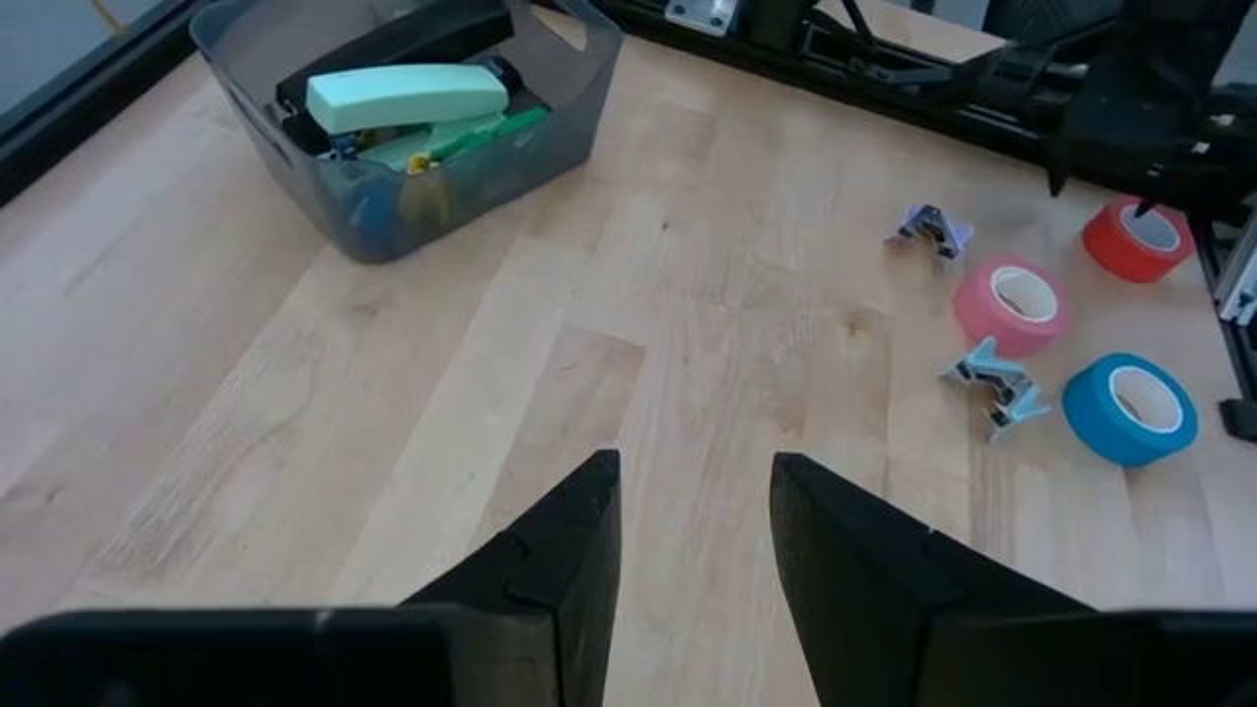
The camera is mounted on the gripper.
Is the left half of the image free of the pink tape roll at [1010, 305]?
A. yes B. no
A.
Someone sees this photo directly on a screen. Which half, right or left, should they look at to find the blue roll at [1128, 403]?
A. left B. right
B.
